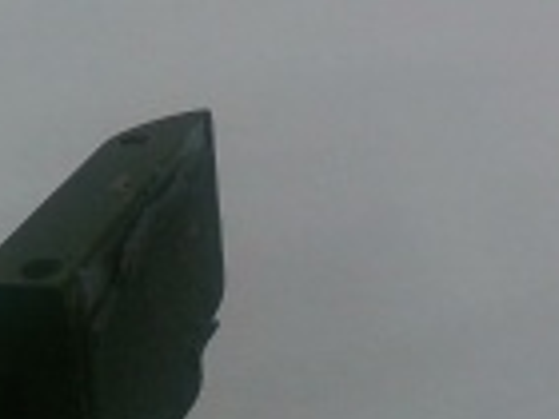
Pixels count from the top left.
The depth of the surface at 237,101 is 7.7 inches.
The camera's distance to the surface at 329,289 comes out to 6.7 inches.
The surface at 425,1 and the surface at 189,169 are 5.4 inches apart.
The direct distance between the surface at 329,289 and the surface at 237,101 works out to 2.0 inches.
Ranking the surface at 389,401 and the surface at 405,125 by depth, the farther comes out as the surface at 405,125.
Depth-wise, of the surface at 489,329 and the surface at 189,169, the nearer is the surface at 189,169.
